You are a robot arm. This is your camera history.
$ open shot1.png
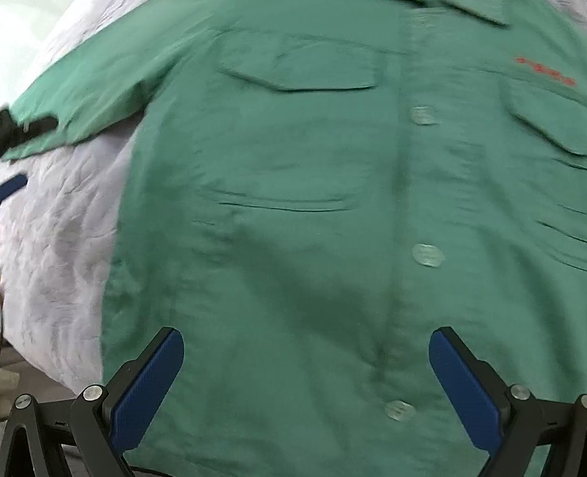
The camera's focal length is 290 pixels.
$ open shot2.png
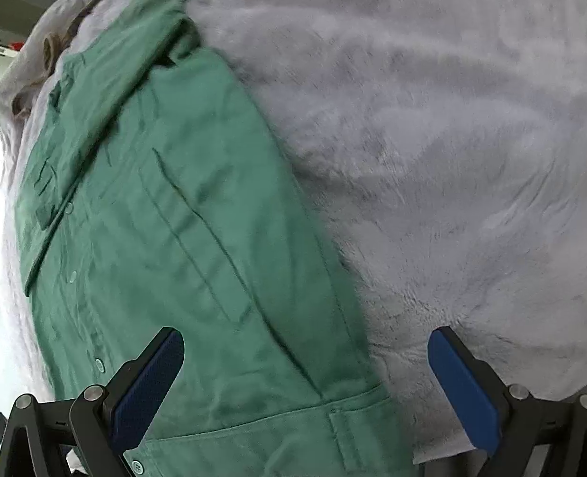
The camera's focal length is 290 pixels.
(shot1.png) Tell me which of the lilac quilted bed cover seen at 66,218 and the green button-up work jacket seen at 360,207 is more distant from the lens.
the lilac quilted bed cover
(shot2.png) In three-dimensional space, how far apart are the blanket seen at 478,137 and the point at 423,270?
71 mm
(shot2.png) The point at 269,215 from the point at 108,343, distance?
208 mm
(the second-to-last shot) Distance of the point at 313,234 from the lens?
191 mm
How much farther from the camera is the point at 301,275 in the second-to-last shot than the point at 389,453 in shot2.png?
83 mm
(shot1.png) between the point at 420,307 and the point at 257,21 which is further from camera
the point at 257,21
